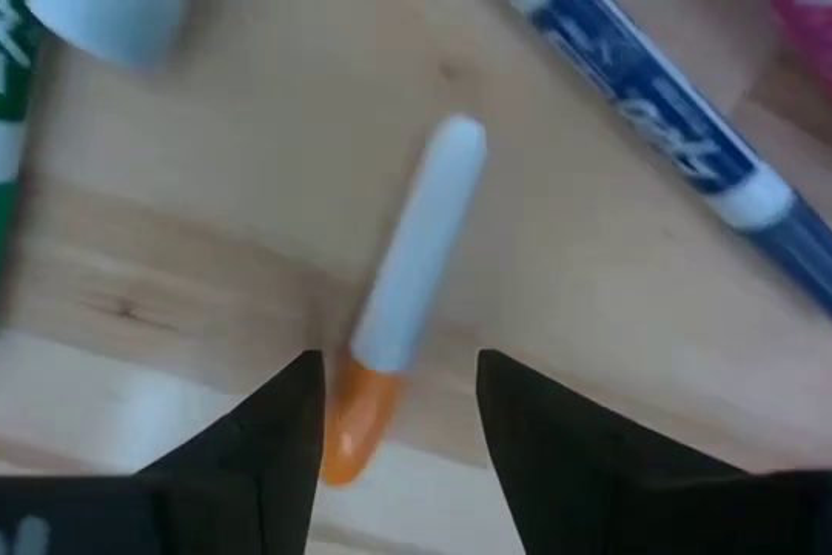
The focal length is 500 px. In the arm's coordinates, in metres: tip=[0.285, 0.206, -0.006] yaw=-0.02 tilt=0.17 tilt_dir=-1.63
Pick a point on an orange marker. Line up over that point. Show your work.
Orange marker: pixel (376, 363)
Going straight down, the gripper lands at: (400, 366)
Gap right in the picture ≈ -0.006 m
Gap up in the picture ≈ 0.004 m
Picture right, in the arm's axes = (cos(yaw), sin(yaw)) = (cos(-0.02), sin(-0.02)) = (1.000, -0.020)
Picture up, in the arm's axes = (-sin(yaw), cos(yaw)) = (0.020, 1.000)
Move = gap right * picture right + gap up * picture up = -0.006 * (1.000, -0.020) + 0.004 * (0.020, 1.000) = (-0.006, 0.004) m
Target = tip + move = (0.285, 0.206) + (-0.006, 0.004) = (0.279, 0.210) m
Length of the move = sqrt((-0.006)^2 + 0.004^2) = 0.007 m
Lined up to begin with (within 0.02 m)? 0.007 < 0.02, so yes
